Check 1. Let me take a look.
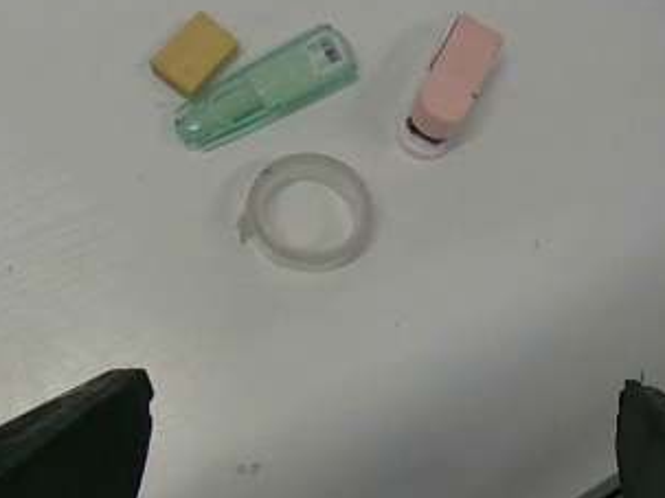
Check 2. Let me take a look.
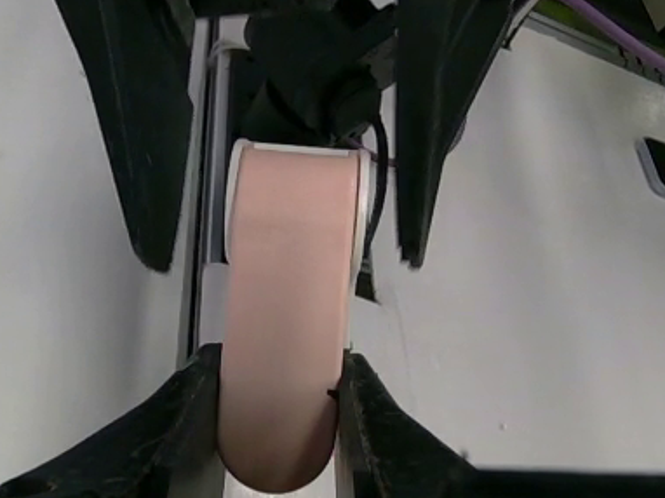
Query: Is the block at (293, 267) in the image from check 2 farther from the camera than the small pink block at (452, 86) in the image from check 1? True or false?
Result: False.
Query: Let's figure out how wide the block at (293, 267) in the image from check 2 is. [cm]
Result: Approximately 2.2 centimeters.
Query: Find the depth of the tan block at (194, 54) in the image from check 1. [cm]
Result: Approximately 36.7 centimeters.
